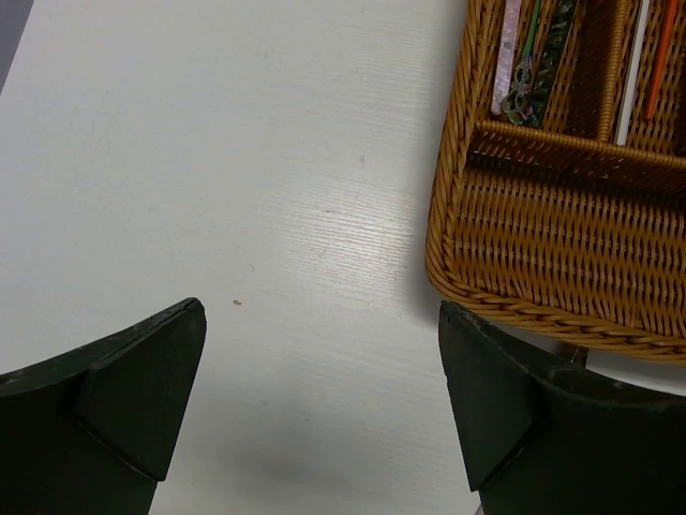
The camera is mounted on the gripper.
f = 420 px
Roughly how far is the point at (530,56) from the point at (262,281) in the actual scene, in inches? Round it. 11 in
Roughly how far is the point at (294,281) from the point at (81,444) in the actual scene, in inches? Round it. 10 in
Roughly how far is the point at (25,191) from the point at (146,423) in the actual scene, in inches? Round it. 13 in
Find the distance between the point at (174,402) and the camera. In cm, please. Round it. 12 cm
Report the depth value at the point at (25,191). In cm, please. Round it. 35 cm
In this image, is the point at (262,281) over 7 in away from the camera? yes
